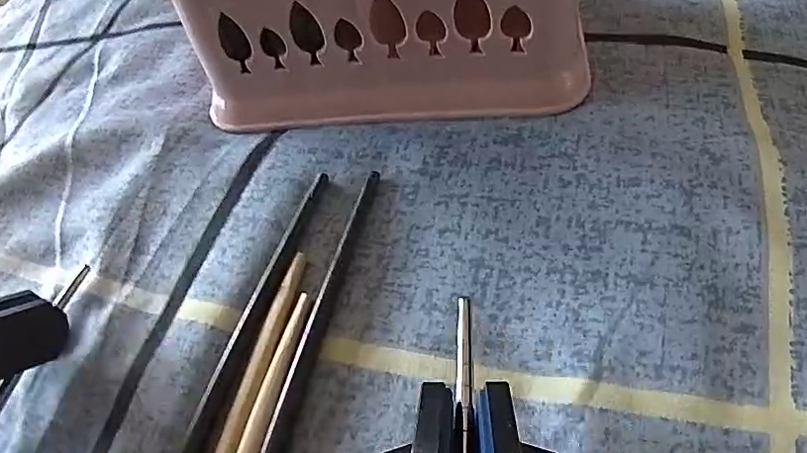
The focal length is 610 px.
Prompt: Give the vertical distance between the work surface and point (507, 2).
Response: It's 3.7 centimetres up.

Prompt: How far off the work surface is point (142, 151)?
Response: Its height is 0.0 centimetres.

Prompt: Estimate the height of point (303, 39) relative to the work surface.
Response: Its height is 2.9 centimetres.

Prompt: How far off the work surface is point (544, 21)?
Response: Its height is 2.9 centimetres.

